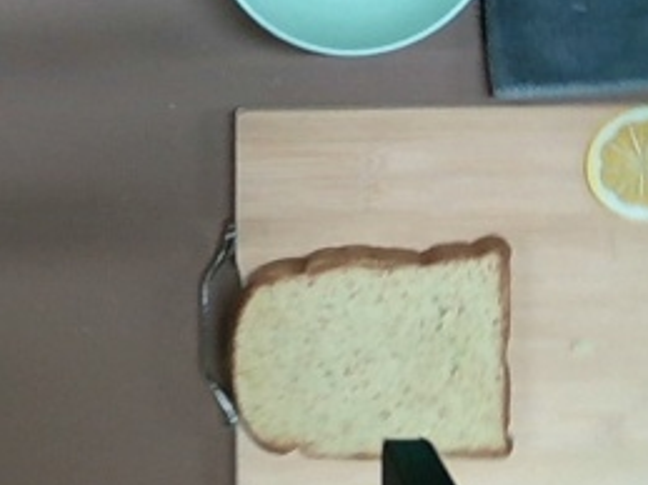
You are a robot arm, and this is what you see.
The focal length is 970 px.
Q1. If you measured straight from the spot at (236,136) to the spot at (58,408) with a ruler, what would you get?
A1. 7.2 inches

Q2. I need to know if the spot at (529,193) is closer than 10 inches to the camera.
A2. no

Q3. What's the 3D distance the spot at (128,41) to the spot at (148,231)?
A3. 4.0 inches

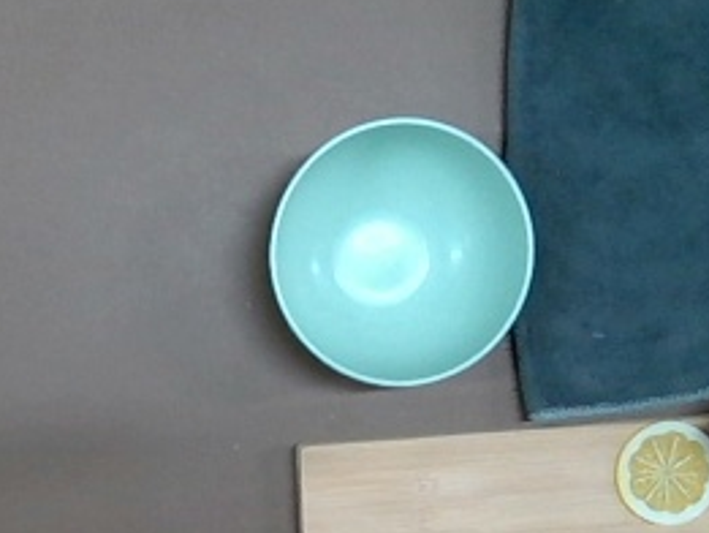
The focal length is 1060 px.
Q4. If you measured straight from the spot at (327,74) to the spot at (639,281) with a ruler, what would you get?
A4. 8.1 inches

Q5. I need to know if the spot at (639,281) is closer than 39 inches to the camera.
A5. yes

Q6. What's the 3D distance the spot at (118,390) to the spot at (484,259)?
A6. 8.2 inches

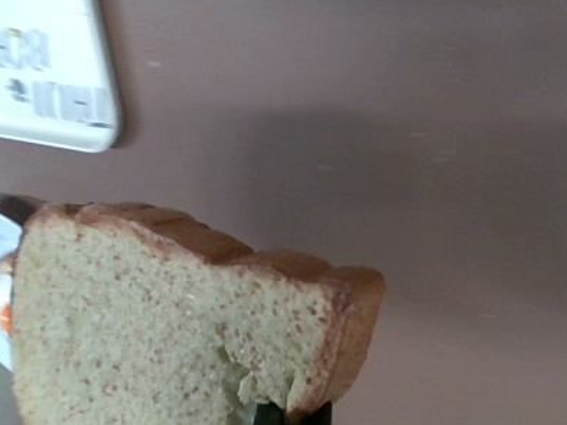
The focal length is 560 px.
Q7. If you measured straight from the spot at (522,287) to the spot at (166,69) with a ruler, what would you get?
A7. 10.4 inches

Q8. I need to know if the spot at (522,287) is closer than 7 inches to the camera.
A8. no

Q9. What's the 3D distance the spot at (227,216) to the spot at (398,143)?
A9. 5.7 inches

